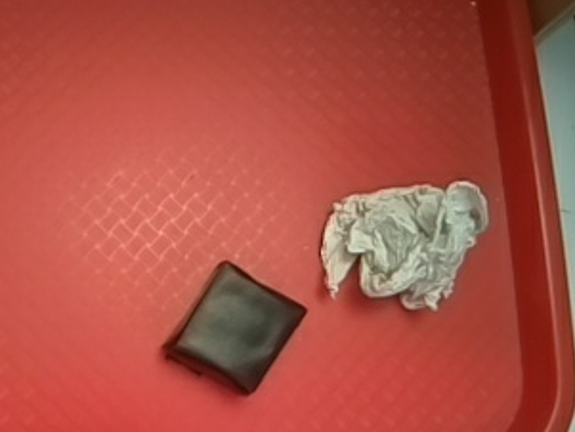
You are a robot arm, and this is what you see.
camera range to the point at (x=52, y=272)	27.8 centimetres
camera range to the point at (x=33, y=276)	27.5 centimetres
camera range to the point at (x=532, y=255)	33.1 centimetres
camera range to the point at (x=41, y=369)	26.5 centimetres
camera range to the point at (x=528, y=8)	37.6 centimetres
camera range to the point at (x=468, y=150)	34.8 centimetres
